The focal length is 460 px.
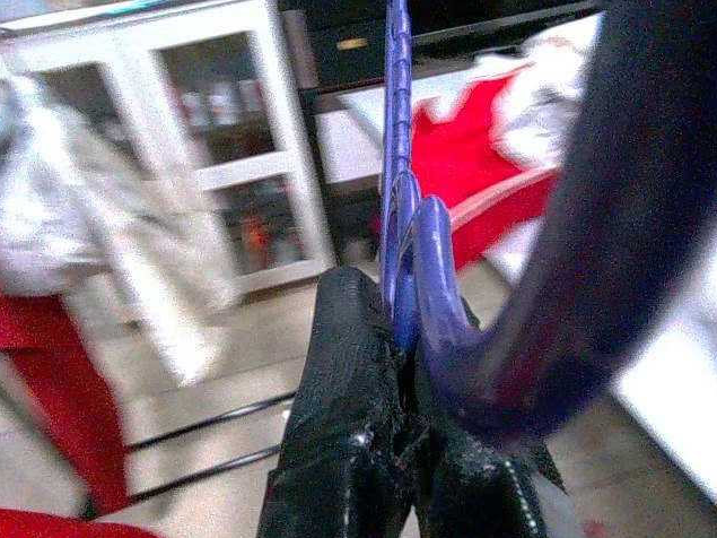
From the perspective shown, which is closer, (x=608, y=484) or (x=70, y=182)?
(x=70, y=182)

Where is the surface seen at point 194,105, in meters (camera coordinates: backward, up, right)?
(-1.039, 0.374, -0.377)

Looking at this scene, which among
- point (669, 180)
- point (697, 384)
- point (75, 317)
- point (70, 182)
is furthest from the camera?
point (75, 317)

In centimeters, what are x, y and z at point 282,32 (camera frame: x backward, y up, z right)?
(-102.4, 53.5, -17.2)

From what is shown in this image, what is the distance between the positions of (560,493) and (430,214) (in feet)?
0.157

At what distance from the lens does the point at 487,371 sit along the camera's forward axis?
6.1 centimetres

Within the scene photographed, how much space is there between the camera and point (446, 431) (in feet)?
0.207

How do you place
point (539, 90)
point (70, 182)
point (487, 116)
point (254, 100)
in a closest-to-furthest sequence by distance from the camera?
1. point (539, 90)
2. point (487, 116)
3. point (70, 182)
4. point (254, 100)

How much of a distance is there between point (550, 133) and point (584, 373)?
30.7cm

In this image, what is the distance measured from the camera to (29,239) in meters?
0.642

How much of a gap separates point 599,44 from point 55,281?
2.545 feet

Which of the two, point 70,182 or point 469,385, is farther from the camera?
point 70,182

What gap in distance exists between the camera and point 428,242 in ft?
0.252

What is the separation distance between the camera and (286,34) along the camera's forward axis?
103.6 cm

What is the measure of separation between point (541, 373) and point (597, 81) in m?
0.034

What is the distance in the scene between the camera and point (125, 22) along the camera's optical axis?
3.033ft

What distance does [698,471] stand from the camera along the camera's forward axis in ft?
0.567

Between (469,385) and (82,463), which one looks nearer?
(469,385)

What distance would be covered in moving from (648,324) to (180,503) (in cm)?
111.3

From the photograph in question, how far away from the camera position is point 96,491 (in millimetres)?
862

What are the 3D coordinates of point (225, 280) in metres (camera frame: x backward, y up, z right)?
(-0.732, -0.019, -0.215)

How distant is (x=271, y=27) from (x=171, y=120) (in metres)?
0.306

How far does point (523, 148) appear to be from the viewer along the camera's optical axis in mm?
333
